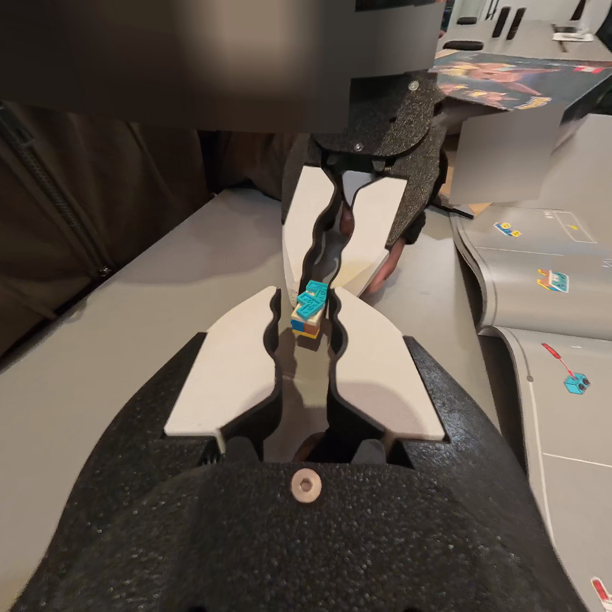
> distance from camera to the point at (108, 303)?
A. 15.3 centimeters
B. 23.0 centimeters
B
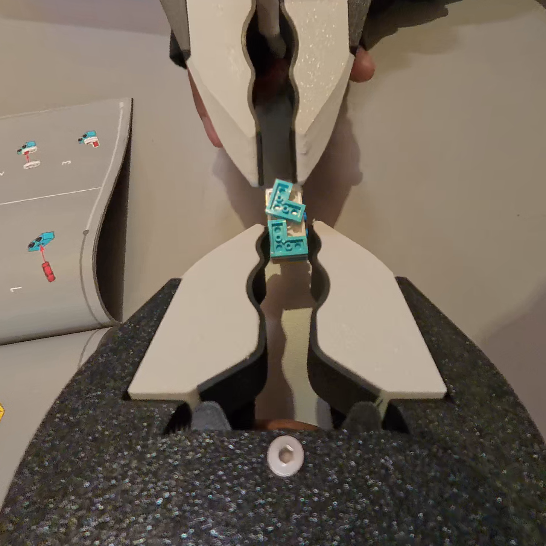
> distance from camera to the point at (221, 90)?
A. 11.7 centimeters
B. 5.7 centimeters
A
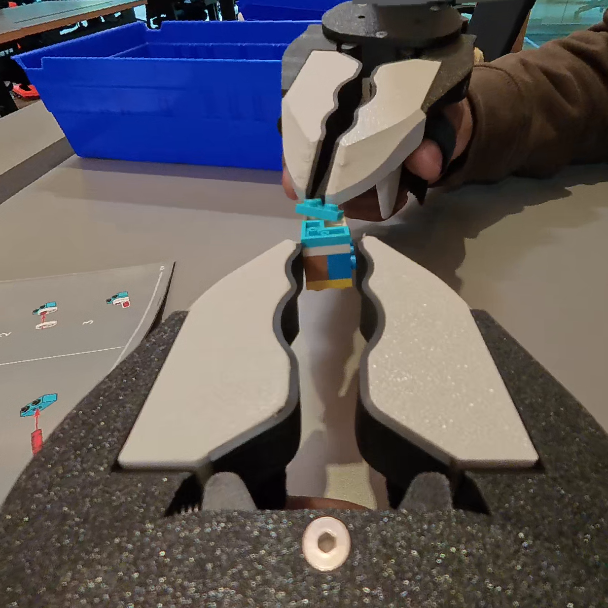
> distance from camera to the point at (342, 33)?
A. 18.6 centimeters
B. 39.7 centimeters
A
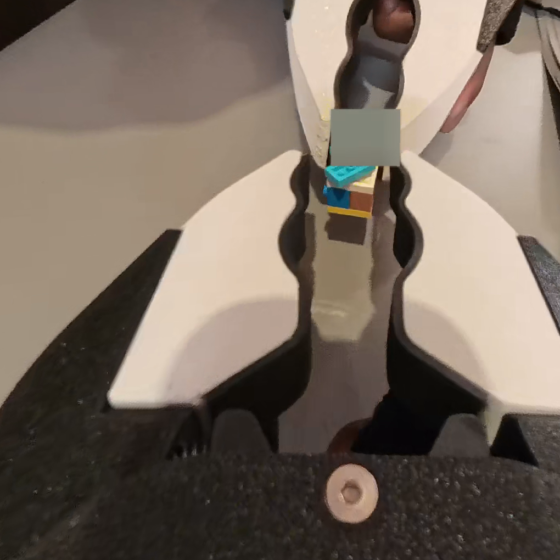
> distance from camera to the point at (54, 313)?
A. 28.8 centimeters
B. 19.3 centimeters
B
